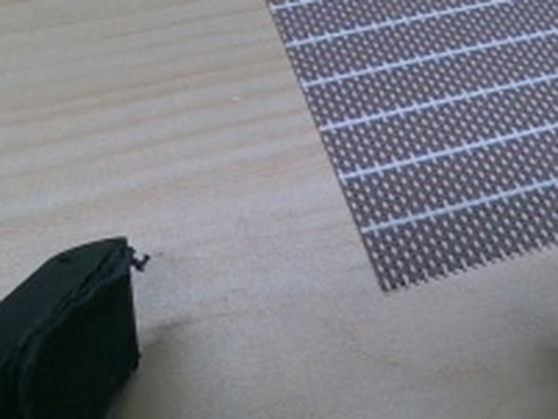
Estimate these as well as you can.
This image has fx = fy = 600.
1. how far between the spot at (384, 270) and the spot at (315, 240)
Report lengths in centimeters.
about 1.4 cm
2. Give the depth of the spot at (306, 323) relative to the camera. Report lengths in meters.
about 0.104 m
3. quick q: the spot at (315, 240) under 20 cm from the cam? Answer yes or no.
yes
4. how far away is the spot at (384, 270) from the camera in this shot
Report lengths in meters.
about 0.109 m
